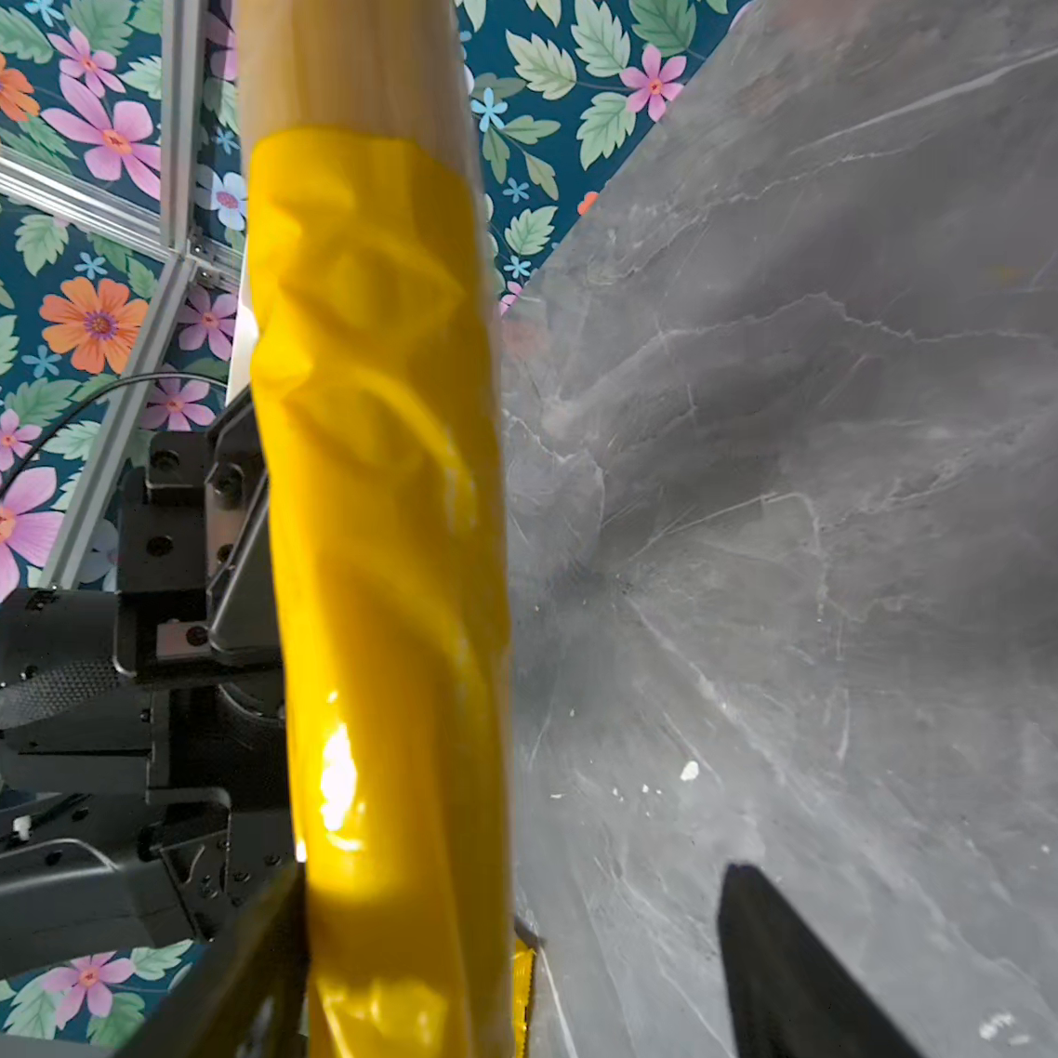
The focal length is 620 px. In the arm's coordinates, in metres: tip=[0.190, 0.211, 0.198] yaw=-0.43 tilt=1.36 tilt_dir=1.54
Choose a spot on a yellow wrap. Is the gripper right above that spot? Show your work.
Yellow wrap: pixel (356, 528)
Going straight down, the gripper lands at: (506, 894)
Error right in the image ≈ 0.024 m, after correcting for the viewing angle (in raw pixels, the point is left of the landing spot)
Error up in the image ≈ 0.037 m
Image right, in the arm's axes = (cos(yaw), sin(yaw)) = (cos(-0.43), sin(-0.43)) = (0.909, -0.417)
Image up, in the arm's axes = (-sin(yaw), cos(yaw)) = (0.417, 0.909)
Move = error right * image right + error up * image up = 0.024 * (0.909, -0.417) + 0.037 * (0.417, 0.909) = (0.037, 0.024) m
Target = tip + move = (0.190, 0.211) + (0.037, 0.024) = (0.227, 0.235) m
Distance to move = sqrt(0.037^2 + 0.024^2) = 0.044 m
Lined up (within 0.02 m)? 0.044 >= 0.02, so no
